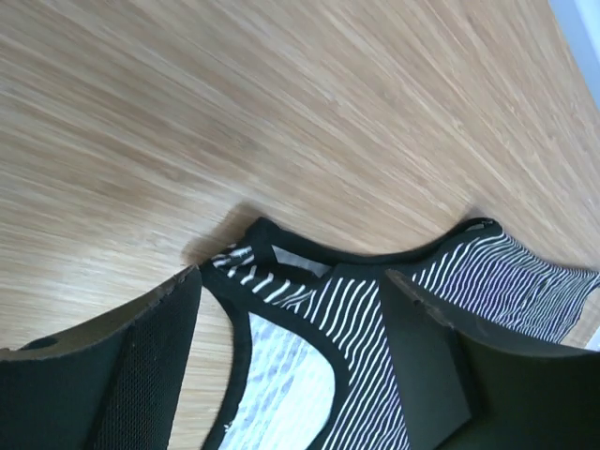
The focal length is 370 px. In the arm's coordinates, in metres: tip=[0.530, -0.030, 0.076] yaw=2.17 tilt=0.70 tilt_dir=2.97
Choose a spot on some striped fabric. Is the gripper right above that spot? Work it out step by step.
Striped fabric: at (486, 274)
Going straight down, the gripper lands at: (237, 224)
Gap right in the image ≈ 0.243 m
Gap up in the image ≈ -0.100 m
Image right, in the arm's axes = (cos(yaw), sin(yaw)) = (cos(2.17), sin(2.17)) = (-0.564, 0.826)
Image up, in the arm's axes = (-sin(yaw), cos(yaw)) = (-0.826, -0.564)
Move = gap right × image right + gap up × image up = 0.243 × (-0.564, 0.826) + (-0.100) × (-0.826, -0.564) = (-0.054, 0.257) m
New position = tip + move = (0.530, -0.030) + (-0.054, 0.257) = (0.476, 0.227) m
Length of the move = √((-0.054)² + 0.257²) = 0.263 m
Lined up (within 0.02 m)? 0.263 ≥ 0.02, so no
